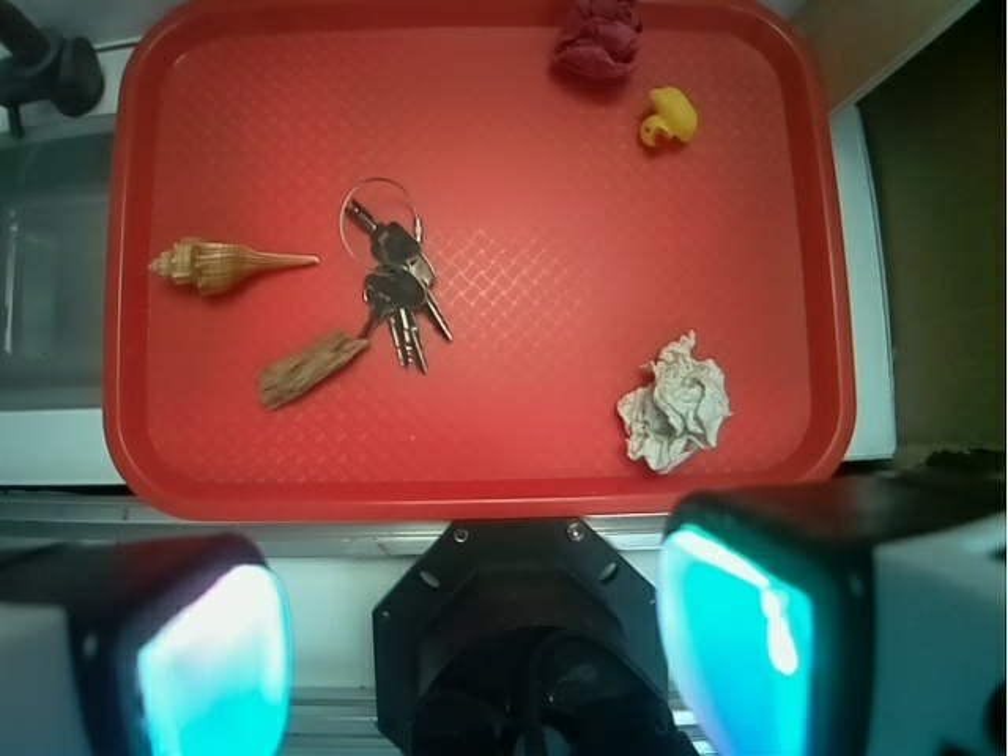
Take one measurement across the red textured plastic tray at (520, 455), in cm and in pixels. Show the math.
Actual size ≈ 41.4 cm
Edge pixels: (109, 260), (843, 260)
Apparent size = 843 - 109 = 734 px
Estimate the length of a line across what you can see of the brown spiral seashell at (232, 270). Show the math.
Actual size ≈ 2.4 cm
Edge pixels: (230, 289), (236, 244)
Apparent size = √((236 - 230)² + (289 - 244)²) = 45 px
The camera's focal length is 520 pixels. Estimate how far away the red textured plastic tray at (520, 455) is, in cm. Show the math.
Depth = focal length · actual size / apparent size = 520 · 41.4 / 734 = 29.3 cm
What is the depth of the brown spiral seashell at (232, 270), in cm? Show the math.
Depth = focal length · actual size / apparent size = 520 · 2.4 / 45 = 27.7 cm
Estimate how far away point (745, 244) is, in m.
0.295
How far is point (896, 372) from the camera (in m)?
0.298
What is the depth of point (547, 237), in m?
0.292
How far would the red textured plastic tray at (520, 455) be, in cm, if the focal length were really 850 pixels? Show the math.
Depth = focal length · actual size / apparent size = 850 · 41.4 / 734 = 47.9 cm
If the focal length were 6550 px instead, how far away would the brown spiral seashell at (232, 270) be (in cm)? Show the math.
Depth = focal length · actual size / apparent size = 6550 · 2.4 / 45 = 349.3 cm
